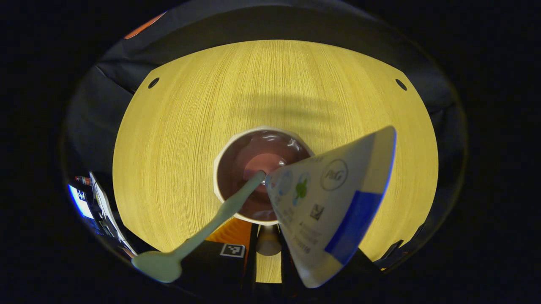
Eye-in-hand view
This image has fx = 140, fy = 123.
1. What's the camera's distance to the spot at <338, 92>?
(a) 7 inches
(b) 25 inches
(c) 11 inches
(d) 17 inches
(c)
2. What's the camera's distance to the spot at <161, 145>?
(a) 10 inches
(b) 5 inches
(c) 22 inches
(a)
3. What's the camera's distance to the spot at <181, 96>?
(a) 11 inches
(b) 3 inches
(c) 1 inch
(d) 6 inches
(a)
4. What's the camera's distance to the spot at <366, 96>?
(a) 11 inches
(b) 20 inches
(a)
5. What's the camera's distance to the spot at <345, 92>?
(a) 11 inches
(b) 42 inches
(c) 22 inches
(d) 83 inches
(a)
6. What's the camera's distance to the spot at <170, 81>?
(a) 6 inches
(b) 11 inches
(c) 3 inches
(b)
